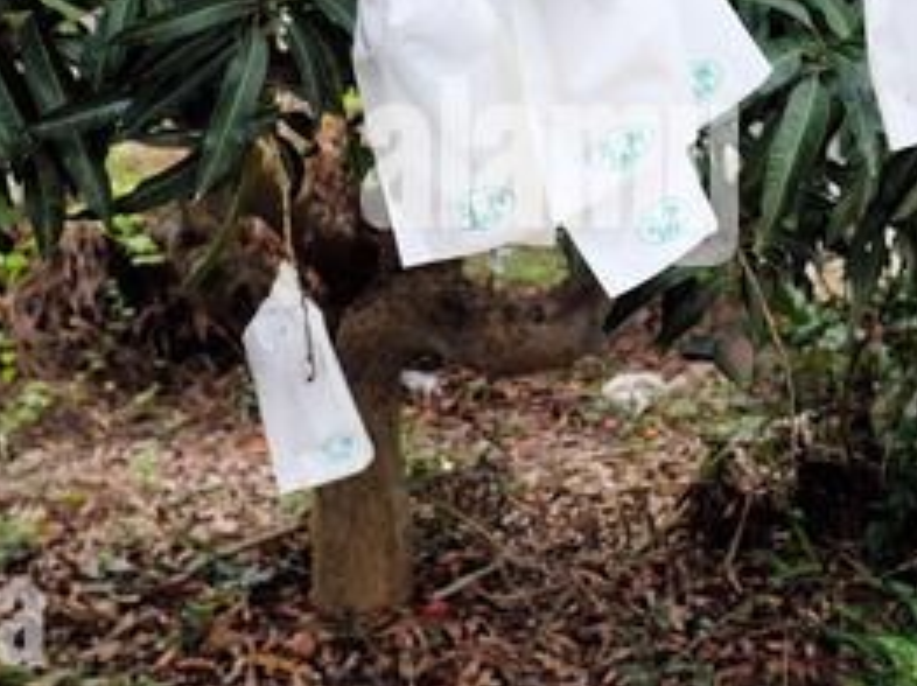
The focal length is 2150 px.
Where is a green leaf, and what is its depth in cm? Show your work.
Location: (71, 141)
Edges: (26, 22), (106, 215)
Size in pixels = sqrt((106 - 26)^2 + (215 - 22)^2) = 209 px
Real size: about 18.3 cm
Depth = focal length * real size / size in pixels = 2150 * 18.3 / 209 = 188.3 cm
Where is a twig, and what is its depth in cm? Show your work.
Location: (222, 554)
Edges: (141, 596), (295, 523)
Size in pixels = sqrt((295 - 141)^2 + (596 - 523)^2) = 170 px
Real size: about 25.5 cm
Depth = focal length * real size / size in pixels = 2150 * 25.5 / 170 = 322.5 cm
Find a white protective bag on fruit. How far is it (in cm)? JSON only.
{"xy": [446, 89], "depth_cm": 161.9}
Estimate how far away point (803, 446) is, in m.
3.247
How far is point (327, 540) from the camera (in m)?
2.981
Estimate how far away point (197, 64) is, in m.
1.858
